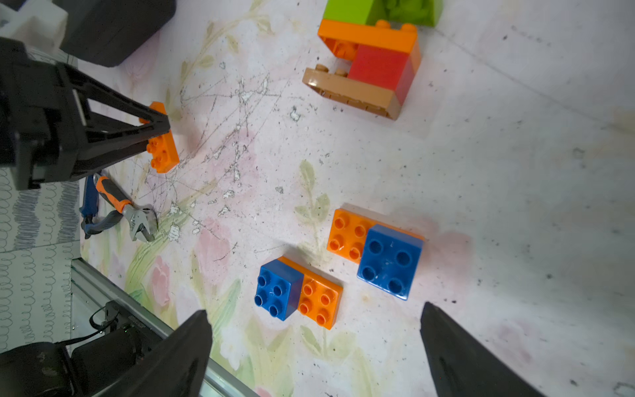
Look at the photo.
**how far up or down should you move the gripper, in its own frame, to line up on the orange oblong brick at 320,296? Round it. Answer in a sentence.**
The up/down offset of the orange oblong brick at 320,296 from the tool axis, in the end effector's frame, is 0.06 meters down.

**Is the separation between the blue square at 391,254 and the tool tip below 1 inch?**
no

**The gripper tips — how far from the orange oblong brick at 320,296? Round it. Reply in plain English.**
Straight-line range from the fingertips to the orange oblong brick at 320,296: 0.09 meters.

